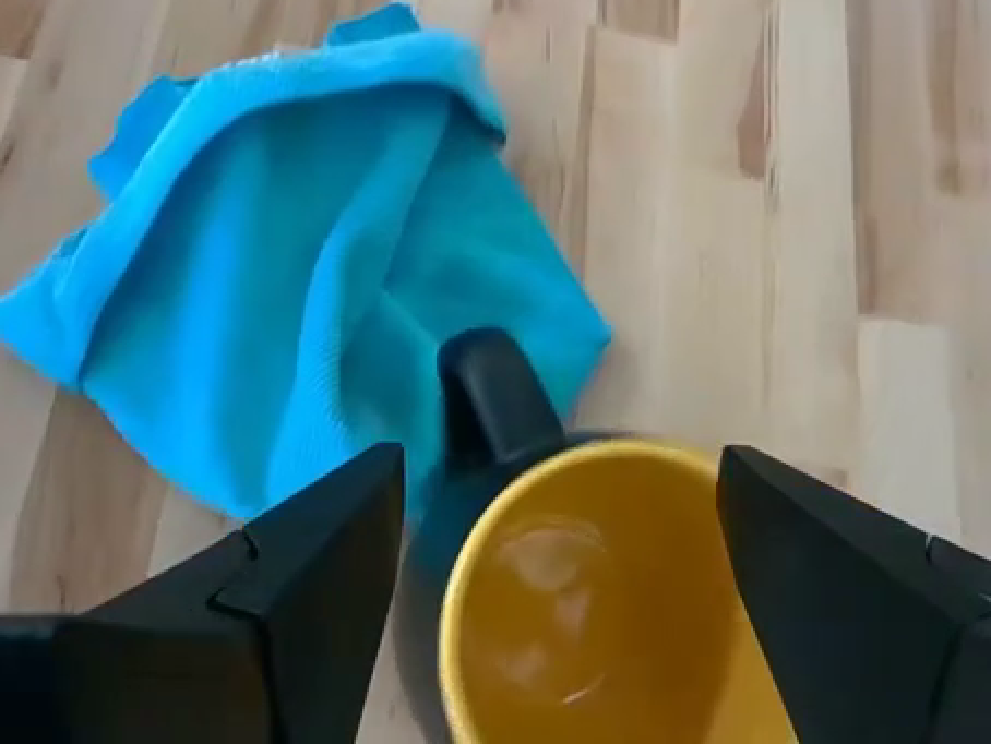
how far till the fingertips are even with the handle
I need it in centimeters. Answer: 6.9 cm
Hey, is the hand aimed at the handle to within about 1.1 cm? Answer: no
